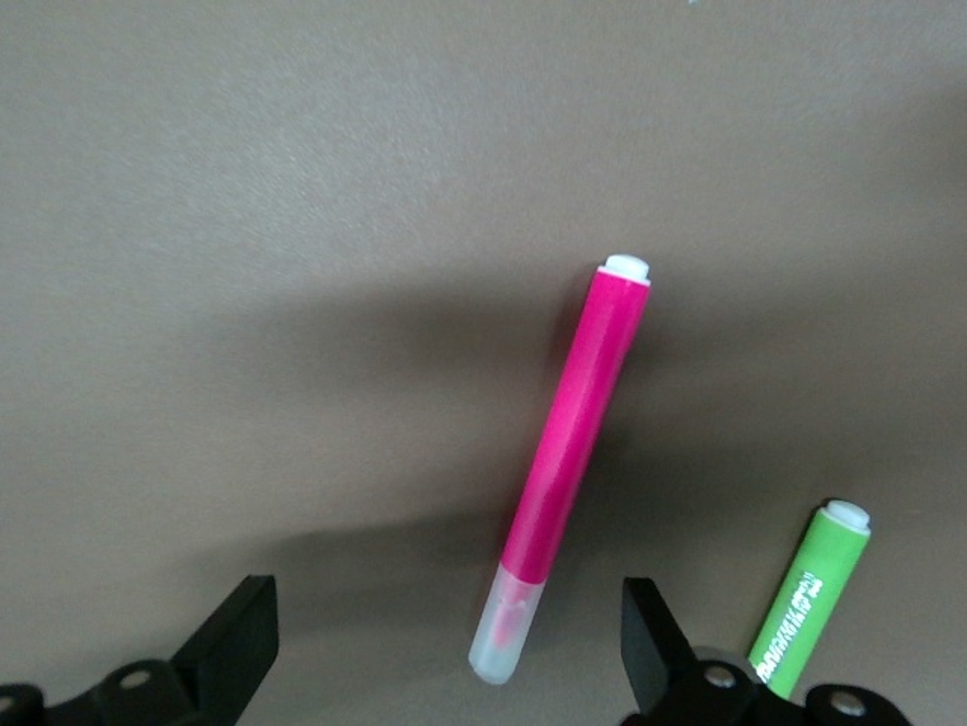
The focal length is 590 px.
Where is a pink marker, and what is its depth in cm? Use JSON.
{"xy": [574, 427], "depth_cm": 15.2}
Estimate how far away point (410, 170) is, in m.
0.146
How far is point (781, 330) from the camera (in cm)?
17.1
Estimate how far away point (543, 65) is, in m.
0.142
